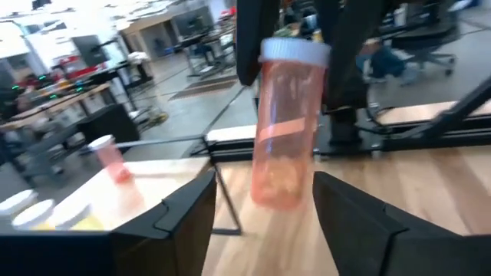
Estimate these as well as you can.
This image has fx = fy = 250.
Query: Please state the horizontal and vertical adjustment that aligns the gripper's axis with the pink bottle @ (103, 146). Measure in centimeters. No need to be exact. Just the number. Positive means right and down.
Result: (-20, 6)
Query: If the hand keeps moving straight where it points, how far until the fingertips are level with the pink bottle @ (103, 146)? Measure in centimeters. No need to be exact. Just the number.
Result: 20
